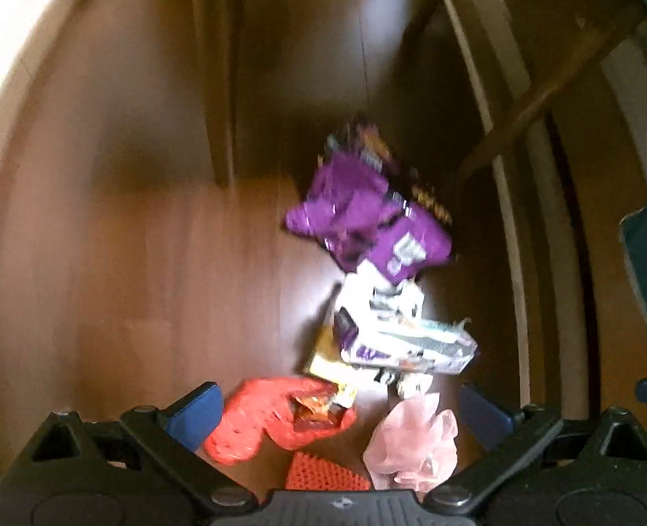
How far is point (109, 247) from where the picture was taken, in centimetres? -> 41.8
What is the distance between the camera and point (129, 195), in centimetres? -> 44.0
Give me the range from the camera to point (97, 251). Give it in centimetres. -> 41.4
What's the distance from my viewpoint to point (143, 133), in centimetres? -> 46.5
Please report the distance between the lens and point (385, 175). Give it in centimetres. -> 44.2
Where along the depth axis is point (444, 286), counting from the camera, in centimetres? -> 47.2
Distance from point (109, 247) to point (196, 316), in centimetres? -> 14.9
